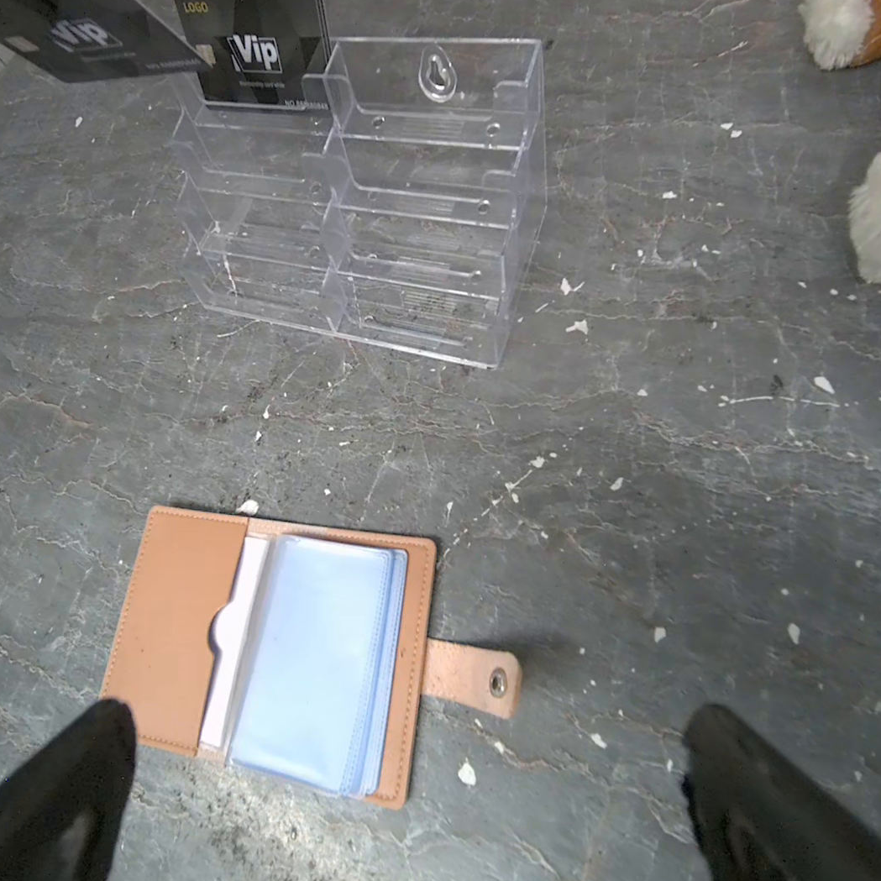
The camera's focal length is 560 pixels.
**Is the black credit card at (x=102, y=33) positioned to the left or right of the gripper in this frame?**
Left

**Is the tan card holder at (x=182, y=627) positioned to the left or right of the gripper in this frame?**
Left

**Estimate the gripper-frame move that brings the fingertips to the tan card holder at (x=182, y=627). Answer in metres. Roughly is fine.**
Left by 0.11 metres, then down by 0.13 metres, then forward by 0.14 metres

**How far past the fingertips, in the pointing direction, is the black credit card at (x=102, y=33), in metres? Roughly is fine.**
0.19 metres

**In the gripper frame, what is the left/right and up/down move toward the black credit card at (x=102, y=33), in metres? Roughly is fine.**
Left by 0.11 metres, then up by 0.11 metres

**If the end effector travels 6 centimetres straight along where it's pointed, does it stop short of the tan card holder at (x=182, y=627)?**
Yes

